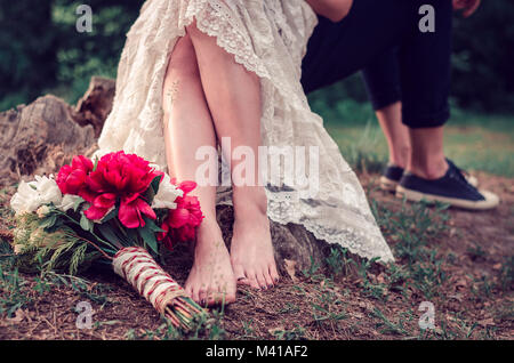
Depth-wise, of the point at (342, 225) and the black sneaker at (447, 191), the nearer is the point at (342, 225).
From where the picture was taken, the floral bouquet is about 1.30 m away.
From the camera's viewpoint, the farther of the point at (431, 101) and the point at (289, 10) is the point at (431, 101).
